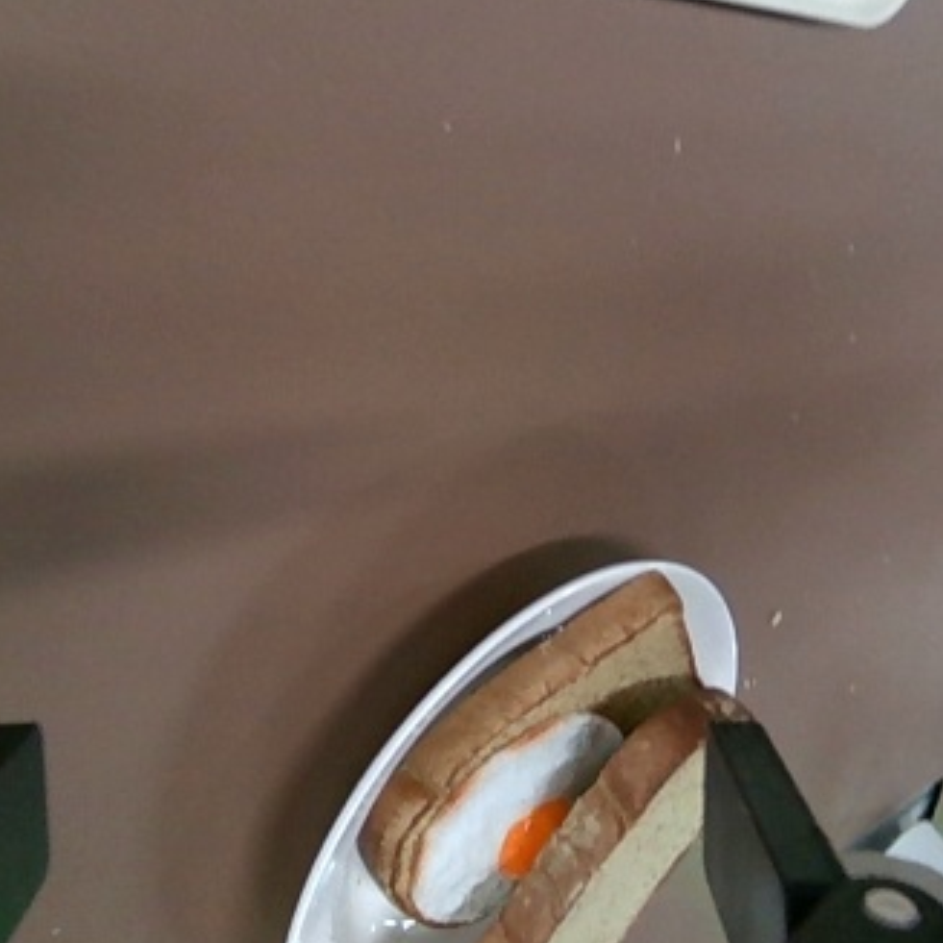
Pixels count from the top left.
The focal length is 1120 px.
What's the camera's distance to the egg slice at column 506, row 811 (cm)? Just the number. 38
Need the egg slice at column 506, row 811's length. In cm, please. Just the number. 9
